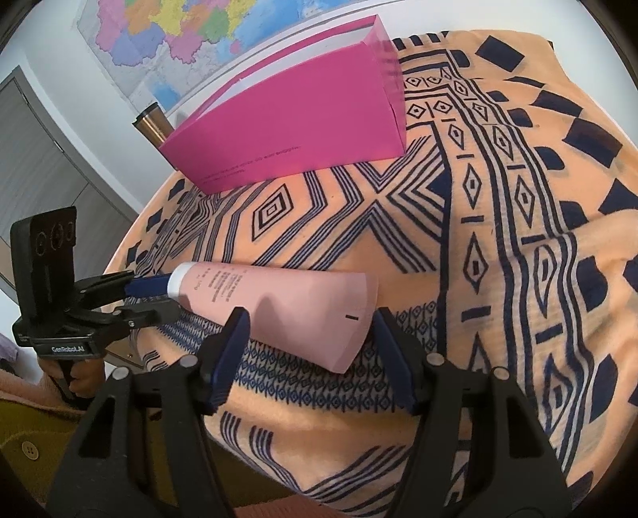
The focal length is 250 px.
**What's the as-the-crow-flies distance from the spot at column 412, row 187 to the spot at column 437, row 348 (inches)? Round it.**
About 5 inches, straight-line.

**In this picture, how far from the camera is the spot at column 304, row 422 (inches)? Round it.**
About 4 inches.

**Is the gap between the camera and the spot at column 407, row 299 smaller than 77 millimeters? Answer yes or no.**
No

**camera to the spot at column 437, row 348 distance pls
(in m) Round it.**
Roughly 0.10 meters.

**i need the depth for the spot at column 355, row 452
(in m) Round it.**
The depth is 0.08 meters.

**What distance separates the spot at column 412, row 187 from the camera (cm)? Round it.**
Somewhere near 17 centimeters.

